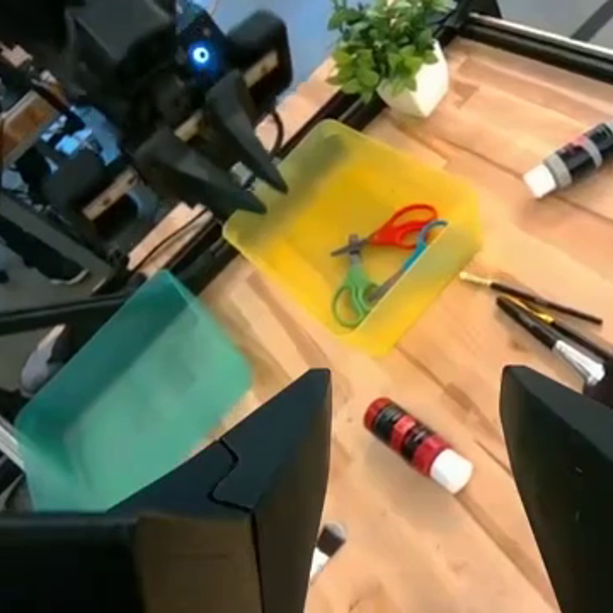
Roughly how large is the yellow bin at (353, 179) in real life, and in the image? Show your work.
Real size ≈ 20.2 cm
Edges: (297, 299), (419, 162)
Apparent size = √((419 − 297)² + (299 − 162)²) = 183 px
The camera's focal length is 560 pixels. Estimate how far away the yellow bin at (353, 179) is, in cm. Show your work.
Distance from the camera = focal length × real size ÷ apparent size = 560 × 20.2 ÷ 183 = 61.8 cm
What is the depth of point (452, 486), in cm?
42.5
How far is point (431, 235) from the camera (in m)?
0.579
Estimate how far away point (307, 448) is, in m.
0.080
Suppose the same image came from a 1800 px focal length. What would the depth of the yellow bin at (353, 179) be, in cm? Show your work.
Distance from the camera = focal length × real size ÷ apparent size = 1800 × 20.2 ÷ 183 = 198.7 cm
